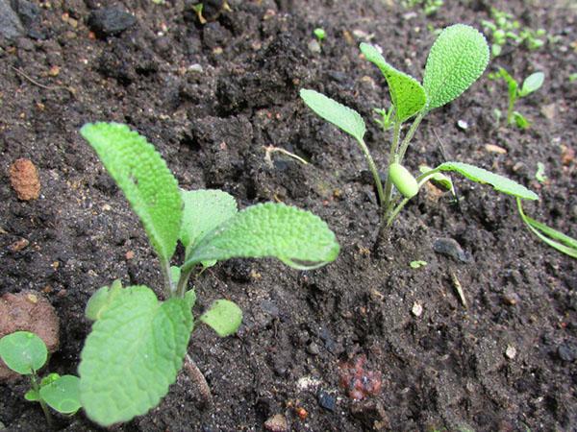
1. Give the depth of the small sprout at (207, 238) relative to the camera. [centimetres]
18.5
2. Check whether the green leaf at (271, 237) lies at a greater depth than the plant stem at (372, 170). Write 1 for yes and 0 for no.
0
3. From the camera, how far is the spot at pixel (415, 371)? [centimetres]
22.6
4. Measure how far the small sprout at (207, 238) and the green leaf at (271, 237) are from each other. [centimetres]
1.9
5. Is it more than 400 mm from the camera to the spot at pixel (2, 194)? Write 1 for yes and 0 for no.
0
